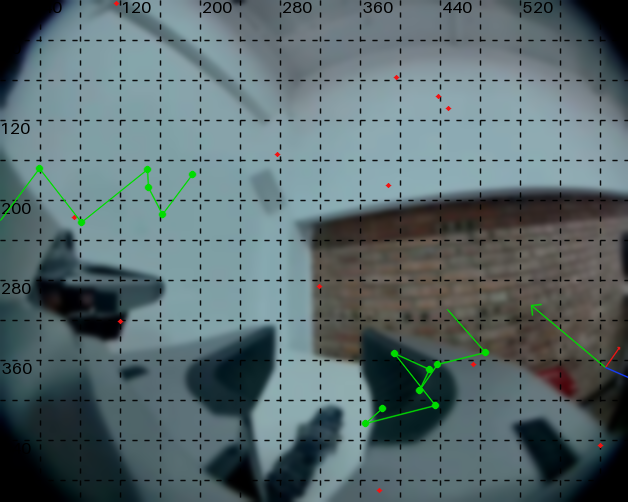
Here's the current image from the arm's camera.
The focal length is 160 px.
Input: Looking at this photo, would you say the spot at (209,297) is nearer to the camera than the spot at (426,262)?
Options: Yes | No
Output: Yes
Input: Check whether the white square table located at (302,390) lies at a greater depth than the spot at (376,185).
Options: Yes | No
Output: No
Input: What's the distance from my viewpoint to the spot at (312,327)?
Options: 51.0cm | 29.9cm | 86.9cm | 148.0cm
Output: 86.9cm
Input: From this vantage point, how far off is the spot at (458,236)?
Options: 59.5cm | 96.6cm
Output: 59.5cm
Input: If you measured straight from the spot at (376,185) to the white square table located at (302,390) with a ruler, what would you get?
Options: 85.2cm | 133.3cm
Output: 85.2cm
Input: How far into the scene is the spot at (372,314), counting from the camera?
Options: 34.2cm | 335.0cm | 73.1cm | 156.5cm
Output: 73.1cm
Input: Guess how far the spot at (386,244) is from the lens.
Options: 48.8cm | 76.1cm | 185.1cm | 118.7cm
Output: 76.1cm
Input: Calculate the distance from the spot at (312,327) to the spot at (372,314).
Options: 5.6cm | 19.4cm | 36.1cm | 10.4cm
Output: 36.1cm
